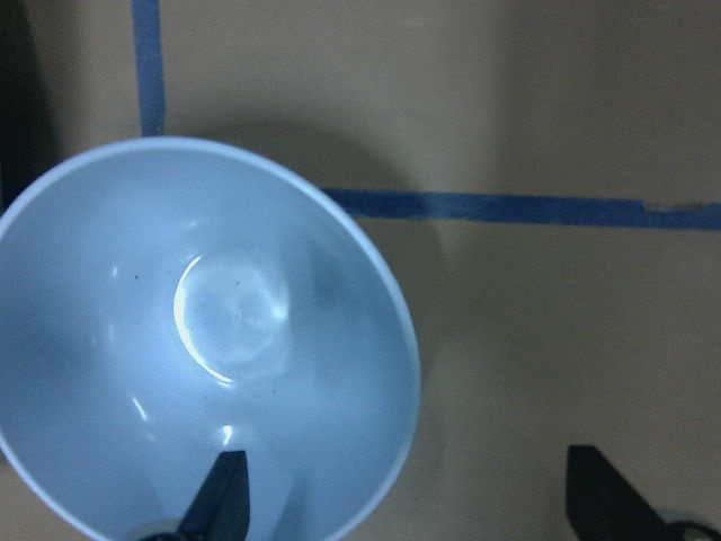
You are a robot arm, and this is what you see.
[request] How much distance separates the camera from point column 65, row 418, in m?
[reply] It's 0.175 m away.
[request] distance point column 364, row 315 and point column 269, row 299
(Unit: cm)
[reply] About 4.1 cm, straight-line.
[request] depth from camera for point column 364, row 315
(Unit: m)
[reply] The depth is 0.179 m.
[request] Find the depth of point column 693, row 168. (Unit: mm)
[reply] About 179 mm.
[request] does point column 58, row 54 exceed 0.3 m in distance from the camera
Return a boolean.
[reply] false
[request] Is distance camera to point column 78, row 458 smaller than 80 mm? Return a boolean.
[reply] false
